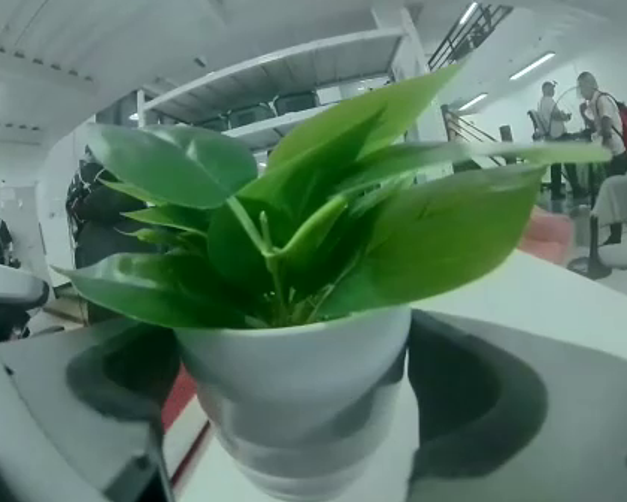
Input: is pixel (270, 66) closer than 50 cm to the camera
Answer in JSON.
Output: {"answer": false}
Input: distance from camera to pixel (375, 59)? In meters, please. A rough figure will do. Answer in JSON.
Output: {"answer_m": 1.21}
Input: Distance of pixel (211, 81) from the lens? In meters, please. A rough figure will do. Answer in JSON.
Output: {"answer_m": 1.10}
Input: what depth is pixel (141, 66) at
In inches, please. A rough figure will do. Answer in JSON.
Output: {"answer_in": 60}
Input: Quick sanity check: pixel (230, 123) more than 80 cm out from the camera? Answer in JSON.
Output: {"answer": true}
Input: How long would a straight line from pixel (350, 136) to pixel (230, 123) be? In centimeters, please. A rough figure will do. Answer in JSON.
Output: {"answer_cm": 153}
